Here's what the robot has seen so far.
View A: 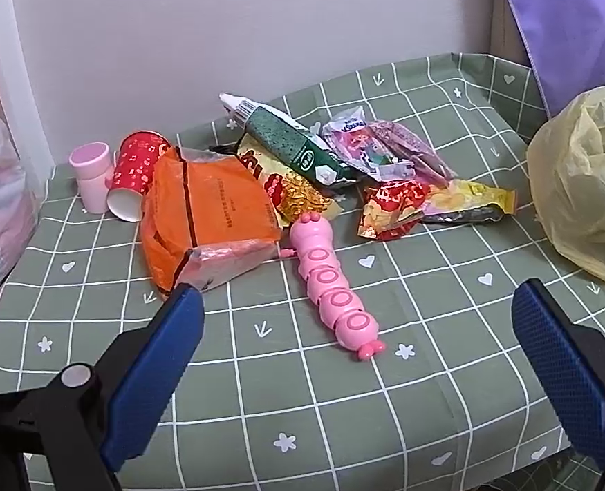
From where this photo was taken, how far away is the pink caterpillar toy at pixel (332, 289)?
32.8 centimeters
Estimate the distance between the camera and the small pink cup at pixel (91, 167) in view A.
41.4 centimeters
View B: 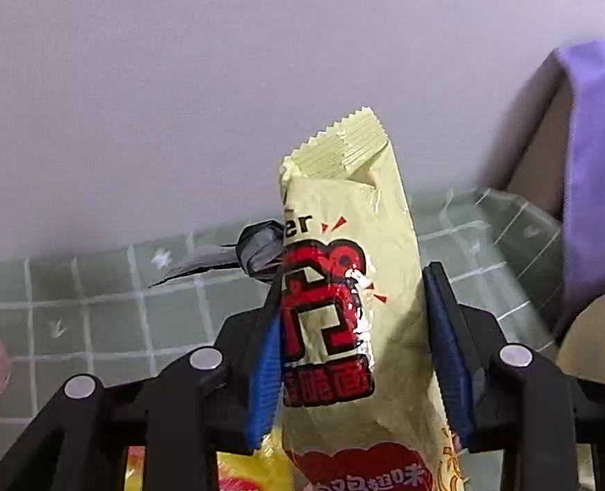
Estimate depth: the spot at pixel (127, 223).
30.1 centimeters
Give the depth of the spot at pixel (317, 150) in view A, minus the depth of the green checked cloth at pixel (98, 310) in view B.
10.0 centimeters
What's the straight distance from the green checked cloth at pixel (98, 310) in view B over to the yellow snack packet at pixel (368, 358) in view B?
27.4 centimeters
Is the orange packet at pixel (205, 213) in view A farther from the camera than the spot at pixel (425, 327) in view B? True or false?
True
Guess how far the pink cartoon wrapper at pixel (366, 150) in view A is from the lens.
43.0 centimeters
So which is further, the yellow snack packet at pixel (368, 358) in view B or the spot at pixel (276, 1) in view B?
The spot at pixel (276, 1) in view B
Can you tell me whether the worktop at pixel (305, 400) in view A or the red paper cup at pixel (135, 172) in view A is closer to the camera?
The worktop
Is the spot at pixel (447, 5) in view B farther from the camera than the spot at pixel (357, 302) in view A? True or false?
False
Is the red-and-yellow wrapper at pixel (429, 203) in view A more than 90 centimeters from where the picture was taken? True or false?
False
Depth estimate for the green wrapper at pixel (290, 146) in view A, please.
41.4 centimeters
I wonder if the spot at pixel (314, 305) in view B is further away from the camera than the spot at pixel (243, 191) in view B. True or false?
False
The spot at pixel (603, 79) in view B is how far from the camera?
30.6 centimeters
